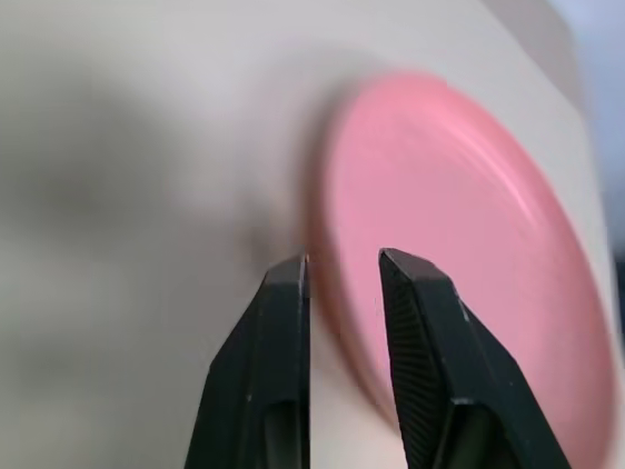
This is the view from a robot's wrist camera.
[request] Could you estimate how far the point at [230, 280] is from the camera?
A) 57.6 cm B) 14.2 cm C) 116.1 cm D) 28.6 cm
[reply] B
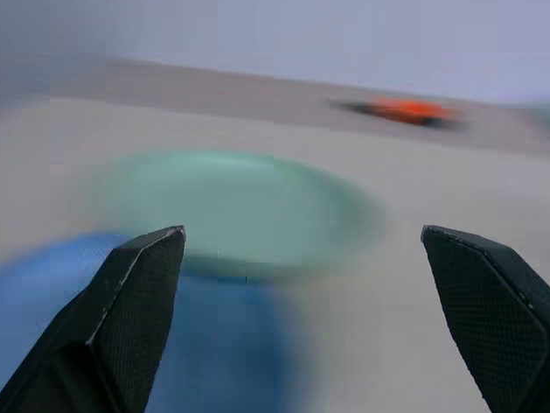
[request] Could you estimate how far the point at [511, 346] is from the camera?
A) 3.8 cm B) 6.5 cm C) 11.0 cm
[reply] B
